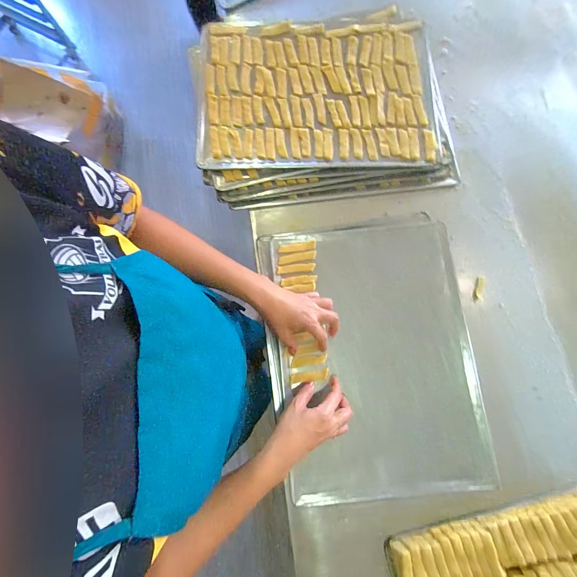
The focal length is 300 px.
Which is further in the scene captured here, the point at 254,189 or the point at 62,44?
the point at 62,44

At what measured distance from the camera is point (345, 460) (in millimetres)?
517

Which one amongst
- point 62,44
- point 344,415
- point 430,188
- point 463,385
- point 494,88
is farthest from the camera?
point 62,44

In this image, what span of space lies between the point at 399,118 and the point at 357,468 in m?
0.642

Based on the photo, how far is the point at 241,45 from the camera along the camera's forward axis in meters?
0.603

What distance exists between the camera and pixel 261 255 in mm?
564

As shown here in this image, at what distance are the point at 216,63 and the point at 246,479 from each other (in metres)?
0.733

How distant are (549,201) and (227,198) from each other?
630mm

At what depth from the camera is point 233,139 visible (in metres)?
0.570

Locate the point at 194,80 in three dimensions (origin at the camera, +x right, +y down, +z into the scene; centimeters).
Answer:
(-20.5, -45.2, 65.0)

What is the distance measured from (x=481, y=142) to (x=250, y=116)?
47.6 cm

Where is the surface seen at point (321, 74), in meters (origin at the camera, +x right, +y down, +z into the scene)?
(0.066, -0.427, 0.597)

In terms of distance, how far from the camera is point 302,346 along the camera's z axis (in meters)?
0.520

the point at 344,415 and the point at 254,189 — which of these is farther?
the point at 254,189

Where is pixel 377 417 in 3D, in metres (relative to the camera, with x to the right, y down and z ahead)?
(0.164, 0.238, 0.554)

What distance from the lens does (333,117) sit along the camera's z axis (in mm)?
585

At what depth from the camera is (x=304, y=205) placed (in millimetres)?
581

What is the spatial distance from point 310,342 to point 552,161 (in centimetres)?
60.7

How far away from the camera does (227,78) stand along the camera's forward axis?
0.605 m

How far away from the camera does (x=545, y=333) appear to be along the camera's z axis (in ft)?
1.700

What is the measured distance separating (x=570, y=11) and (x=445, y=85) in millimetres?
402

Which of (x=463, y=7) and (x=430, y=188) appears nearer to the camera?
(x=430, y=188)

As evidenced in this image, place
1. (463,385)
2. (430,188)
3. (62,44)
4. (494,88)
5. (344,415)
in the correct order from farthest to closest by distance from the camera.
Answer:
(62,44) > (494,88) > (430,188) > (463,385) > (344,415)
